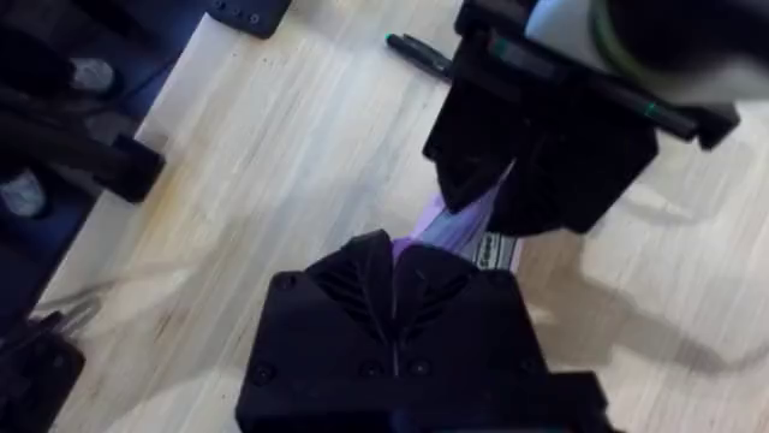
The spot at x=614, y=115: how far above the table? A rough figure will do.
16cm
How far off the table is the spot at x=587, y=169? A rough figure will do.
13cm
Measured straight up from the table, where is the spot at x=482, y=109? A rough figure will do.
14cm
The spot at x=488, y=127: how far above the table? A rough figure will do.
14cm
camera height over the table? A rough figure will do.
33cm
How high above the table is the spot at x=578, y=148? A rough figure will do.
14cm
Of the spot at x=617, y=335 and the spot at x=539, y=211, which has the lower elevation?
The spot at x=617, y=335
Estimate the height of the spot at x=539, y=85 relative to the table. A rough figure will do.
17cm
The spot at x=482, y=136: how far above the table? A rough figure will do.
13cm
